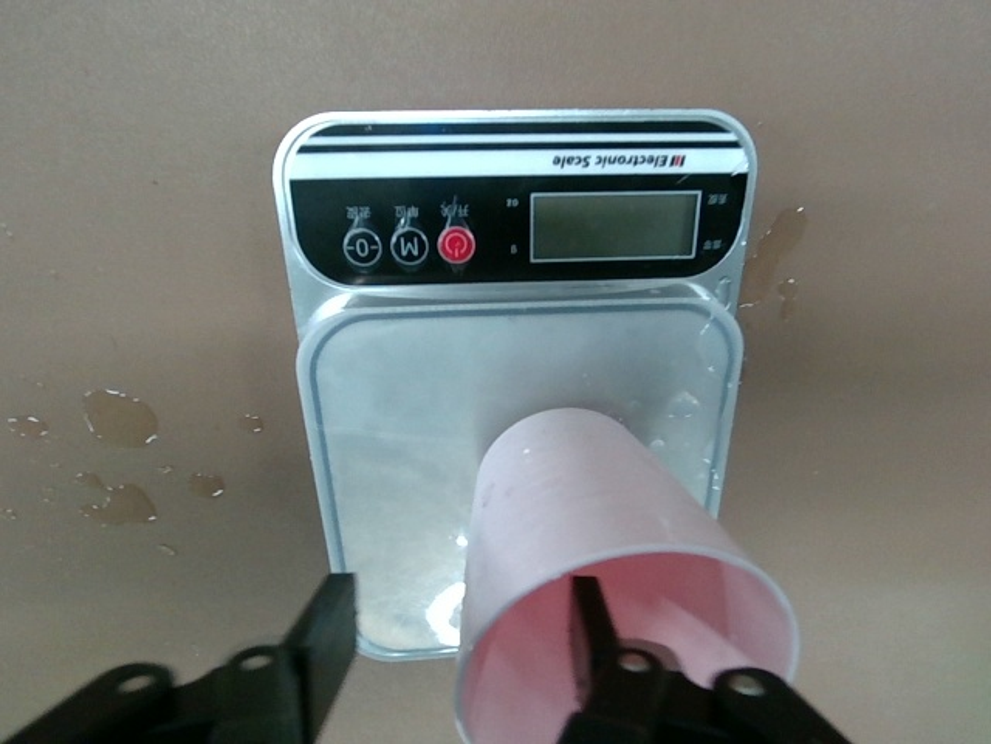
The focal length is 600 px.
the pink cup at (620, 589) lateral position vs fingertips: 1.9 inches to the right
